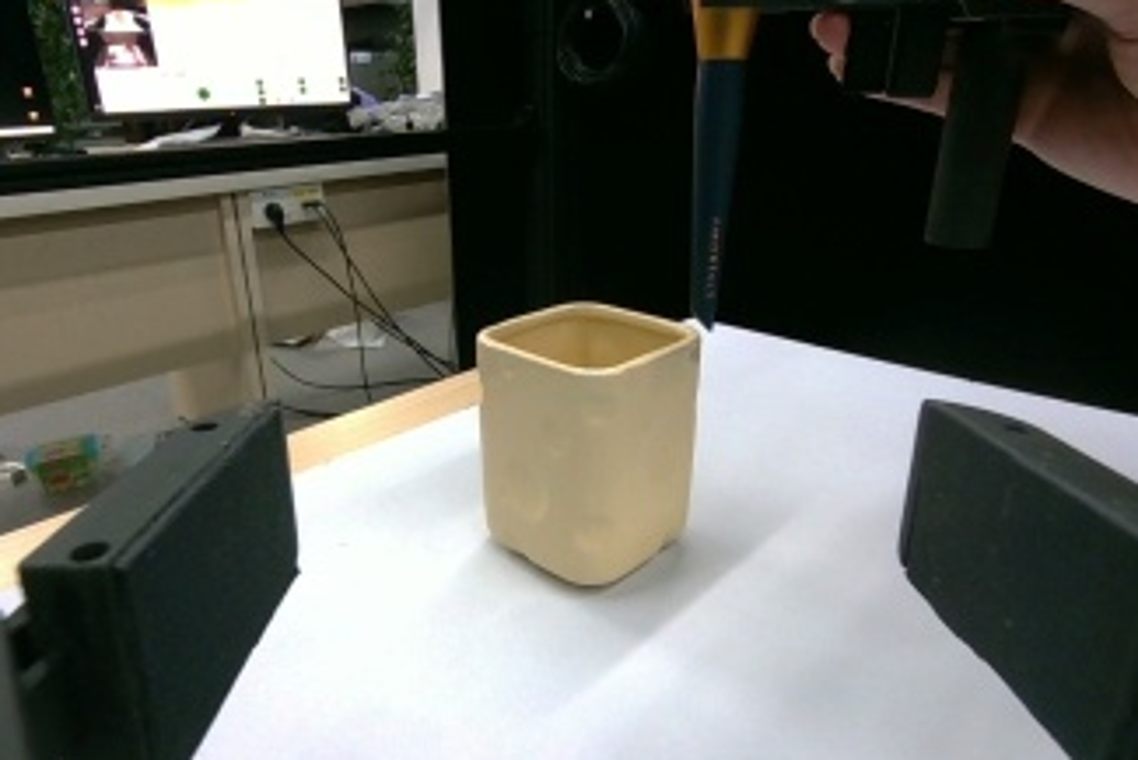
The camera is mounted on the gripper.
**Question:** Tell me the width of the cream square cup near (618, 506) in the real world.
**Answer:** Measured across, the cream square cup near (618, 506) comes to 95 millimeters.

